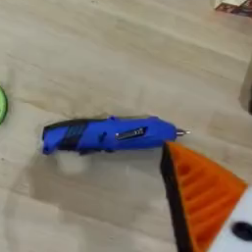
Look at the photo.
I'd like the distance from the camera to point (110,195). No need to be exact. Seen from the camera, point (110,195) lies at a depth of 561 mm.
I'd like the distance from the camera to point (156,96). No need to be exact. Seen from the camera, point (156,96) lies at a depth of 592 mm.
I'd like the distance from the camera to point (126,71). No need to be exact. Seen from the camera, point (126,71) lies at a depth of 584 mm.
I'd like the distance from the camera to point (102,30). No need to be exact. Seen from the camera, point (102,30) lies at a depth of 581 mm.
I'd like the distance from the camera to point (102,91). No need to be exact. Seen from the camera, point (102,91) lies at a depth of 572 mm.
I'd like the distance from the camera to point (91,154). No need to be exact. Seen from the camera, point (91,154) lies at a depth of 560 mm.
distance from point (22,216) to point (110,195)? No need to be exact. A straight line from point (22,216) to point (110,195) would be 140 mm long.
